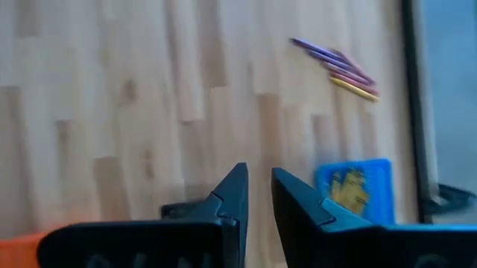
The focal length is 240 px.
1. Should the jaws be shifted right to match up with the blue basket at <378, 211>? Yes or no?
Yes
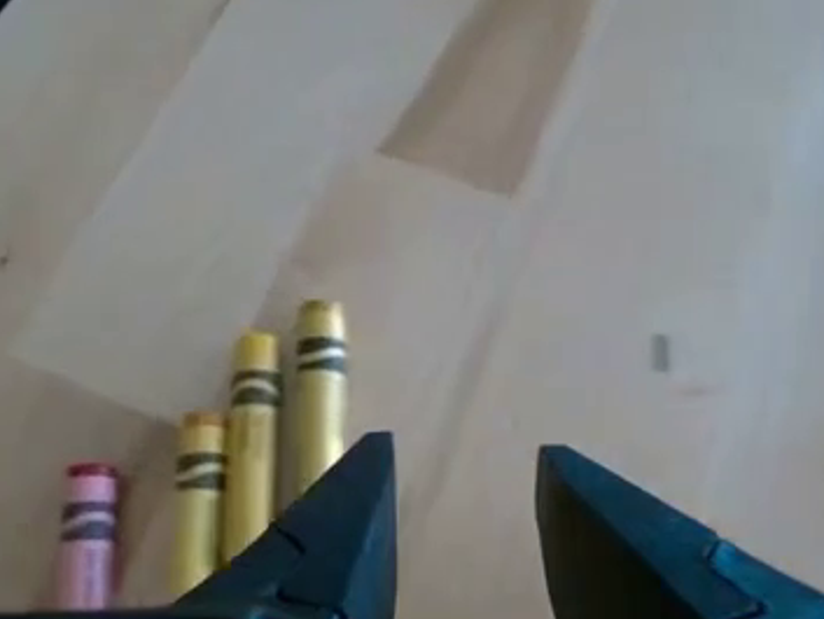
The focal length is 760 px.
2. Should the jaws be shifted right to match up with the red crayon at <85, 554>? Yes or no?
No
